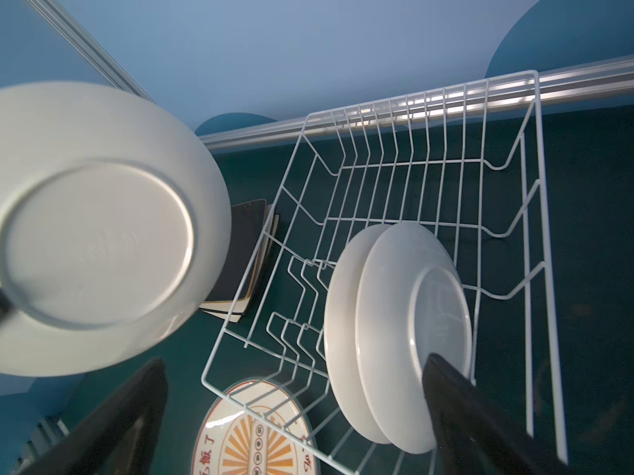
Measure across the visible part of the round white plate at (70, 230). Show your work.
Actual size ≈ 18.9 cm
Edges: (68, 82), (68, 375)
Apparent size = 375 − 82 = 293 px
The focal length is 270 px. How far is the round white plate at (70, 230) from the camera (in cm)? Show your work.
Distance from the camera = focal length × actual size / apparent size = 270 × 18.9 / 293 = 17.4 cm
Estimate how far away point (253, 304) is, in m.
0.486
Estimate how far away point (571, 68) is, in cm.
33.4
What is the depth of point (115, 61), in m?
0.680
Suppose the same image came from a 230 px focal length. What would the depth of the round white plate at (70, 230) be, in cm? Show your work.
Distance from the camera = focal length × actual size / apparent size = 230 × 18.9 / 293 = 14.8 cm
